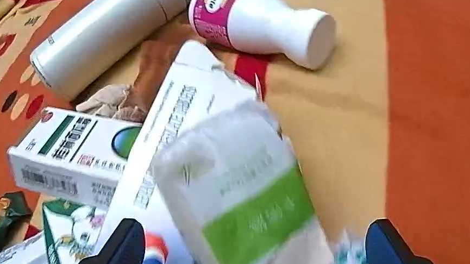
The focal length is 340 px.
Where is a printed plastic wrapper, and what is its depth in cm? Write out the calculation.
Position in the image: (230, 183)
Opposite edges: (184, 242), (304, 182)
Size in the image = √((304 − 184)² + (242 − 182)²) = 134 px
Physical size ≈ 5.2 cm
Distance from the camera = focal length × physical size ÷ size in the image = 340 × 5.2 ÷ 134 = 13.2 cm
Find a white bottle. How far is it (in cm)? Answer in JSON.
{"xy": [245, 19], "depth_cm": 22.0}
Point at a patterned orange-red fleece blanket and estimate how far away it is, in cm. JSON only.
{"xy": [453, 117], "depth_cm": 17.5}
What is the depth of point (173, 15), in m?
0.30
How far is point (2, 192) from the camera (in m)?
0.27
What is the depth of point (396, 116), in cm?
18.8
